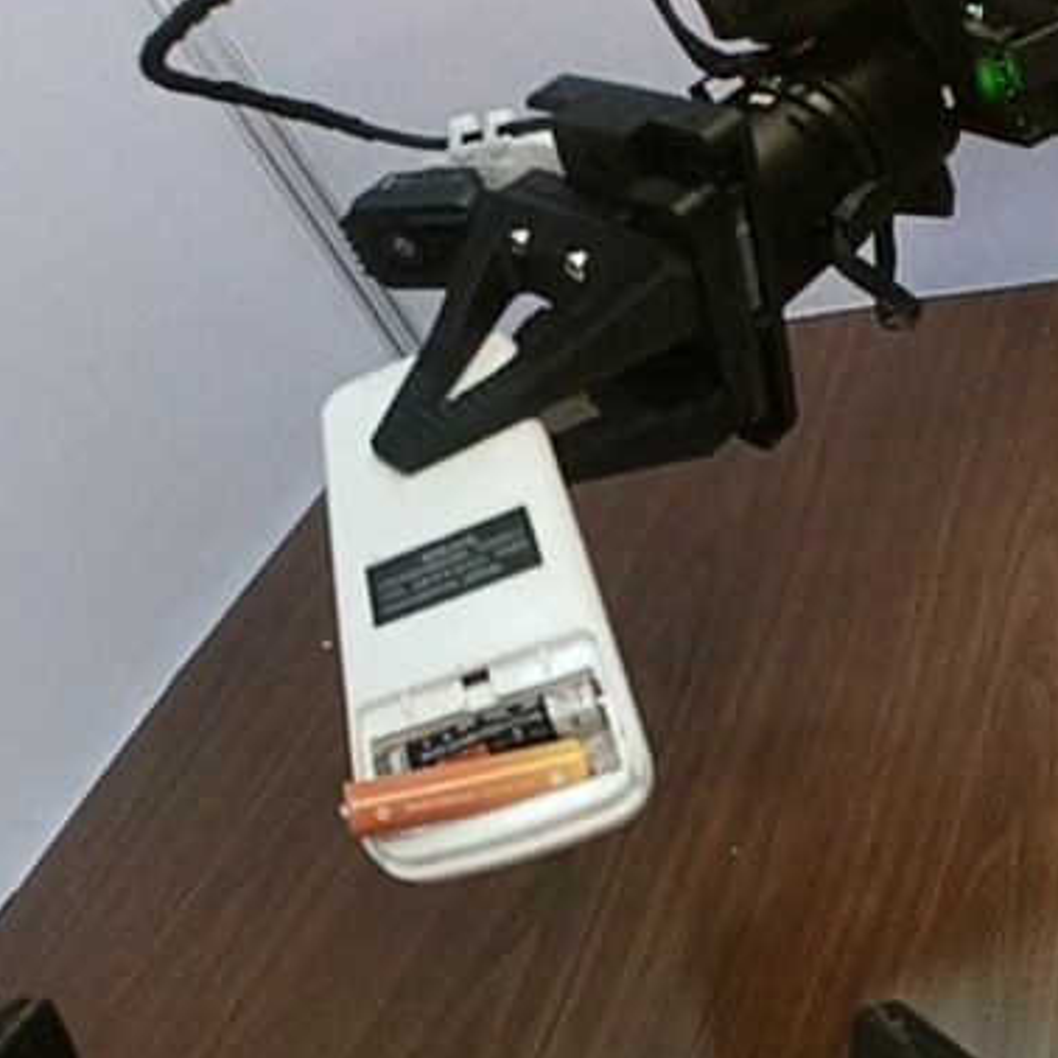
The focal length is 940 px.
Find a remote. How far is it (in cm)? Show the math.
Pixel: (466, 614)
Opposite edges: (338, 646), (593, 573)
Size in the image = sqrt((593 - 338)^2 + (646 - 573)^2) = 265 px
Physical size ≈ 5.3 cm
Distance = focal length * physical size / size in the image = 940 * 5.3 / 265 = 18.8 cm
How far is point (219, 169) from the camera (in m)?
0.805
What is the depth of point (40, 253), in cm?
68.5
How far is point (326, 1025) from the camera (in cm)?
39.9
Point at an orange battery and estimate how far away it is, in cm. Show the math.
Pixel: (471, 782)
Opposite edges: (346, 816), (587, 753)
Size in the image = sqrt((587 - 346)^2 + (816 - 753)^2) = 249 px
Physical size ≈ 4.3 cm
Distance = focal length * physical size / size in the image = 940 * 4.3 / 249 = 16.2 cm
